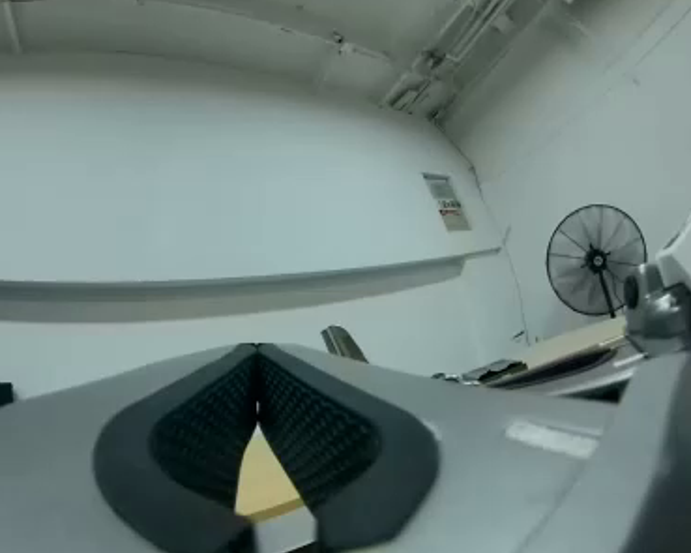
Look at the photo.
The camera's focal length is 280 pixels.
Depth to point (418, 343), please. about 78.8 inches
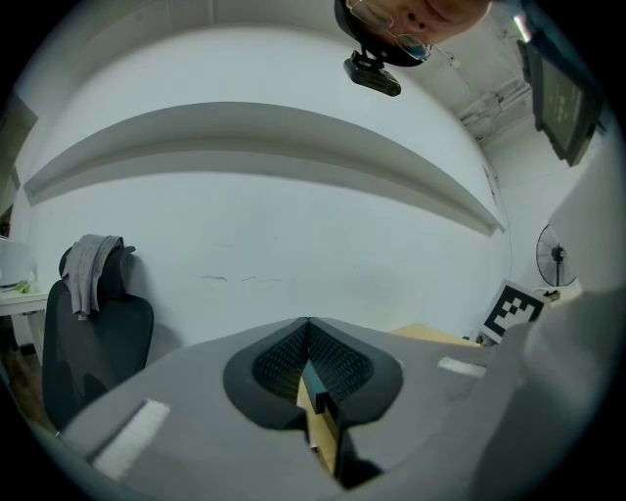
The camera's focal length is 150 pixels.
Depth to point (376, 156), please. about 21.0 inches
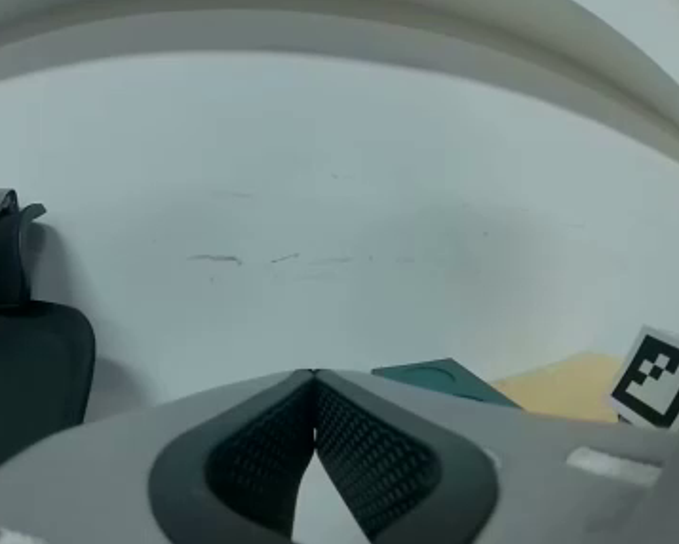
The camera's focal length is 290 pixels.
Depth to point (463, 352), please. about 20.2 inches
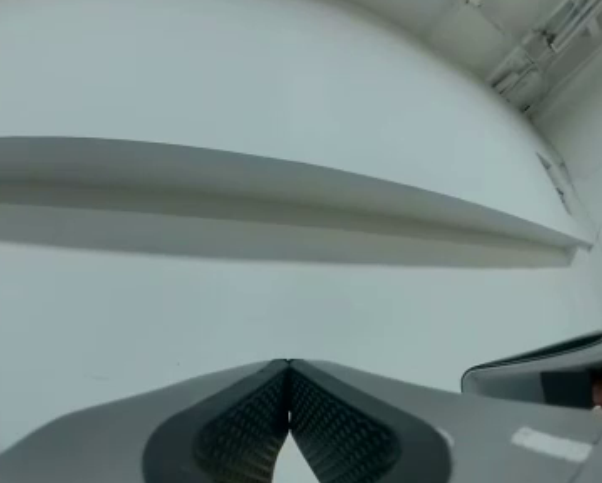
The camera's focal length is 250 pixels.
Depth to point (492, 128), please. about 46.9 inches
